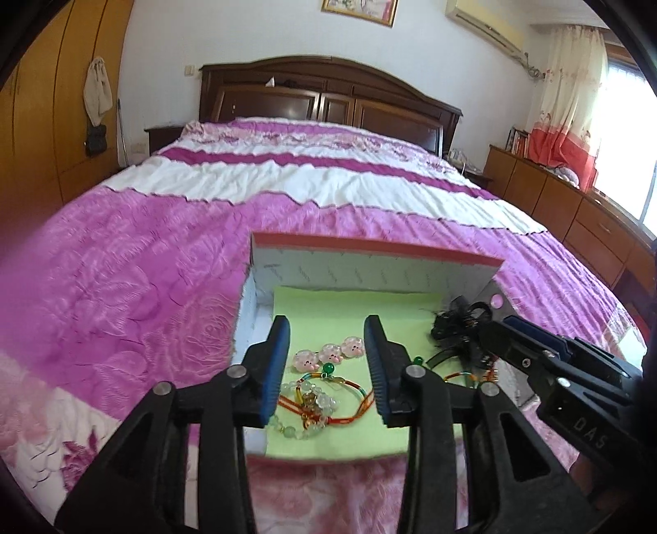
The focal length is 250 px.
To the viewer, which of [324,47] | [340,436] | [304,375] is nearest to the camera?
[340,436]

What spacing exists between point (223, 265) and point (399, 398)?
0.25 meters

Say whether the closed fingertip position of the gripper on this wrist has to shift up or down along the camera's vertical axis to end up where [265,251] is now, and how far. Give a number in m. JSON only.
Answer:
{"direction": "up", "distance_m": 0.044}

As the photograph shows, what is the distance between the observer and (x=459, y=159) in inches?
67.91

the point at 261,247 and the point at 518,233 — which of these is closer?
the point at 261,247

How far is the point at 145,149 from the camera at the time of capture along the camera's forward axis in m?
1.58

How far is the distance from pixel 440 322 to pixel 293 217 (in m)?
0.27

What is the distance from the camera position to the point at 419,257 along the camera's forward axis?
0.23 metres

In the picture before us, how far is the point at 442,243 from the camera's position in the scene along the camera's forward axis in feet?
1.36

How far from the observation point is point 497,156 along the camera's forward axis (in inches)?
68.51

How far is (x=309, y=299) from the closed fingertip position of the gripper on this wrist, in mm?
116

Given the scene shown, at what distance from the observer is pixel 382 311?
10.09 inches

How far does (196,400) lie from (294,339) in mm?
162

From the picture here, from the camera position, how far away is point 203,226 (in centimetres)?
33.1

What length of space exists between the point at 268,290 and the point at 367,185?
48.2 cm

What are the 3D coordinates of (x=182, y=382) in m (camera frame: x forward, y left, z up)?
(0.157, 0.110, -0.093)

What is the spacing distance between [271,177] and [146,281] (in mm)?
409

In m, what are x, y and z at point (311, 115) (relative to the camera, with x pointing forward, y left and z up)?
(1.536, 0.088, 1.018)

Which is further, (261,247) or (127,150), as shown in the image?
(127,150)

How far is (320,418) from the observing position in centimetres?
15.4

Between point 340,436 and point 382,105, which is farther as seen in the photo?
point 382,105

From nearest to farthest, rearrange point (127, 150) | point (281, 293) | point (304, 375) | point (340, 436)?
point (340, 436) → point (304, 375) → point (281, 293) → point (127, 150)

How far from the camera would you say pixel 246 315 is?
197 mm

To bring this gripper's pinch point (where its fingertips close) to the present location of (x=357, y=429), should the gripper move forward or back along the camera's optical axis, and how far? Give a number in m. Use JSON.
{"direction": "forward", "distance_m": 0.027}

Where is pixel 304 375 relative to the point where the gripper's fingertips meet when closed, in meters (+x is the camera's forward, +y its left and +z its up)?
(0.059, 0.016, -0.057)

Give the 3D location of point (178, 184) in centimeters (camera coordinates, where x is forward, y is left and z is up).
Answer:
(47.5, 32.7, 17.3)

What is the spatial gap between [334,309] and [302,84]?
1798mm
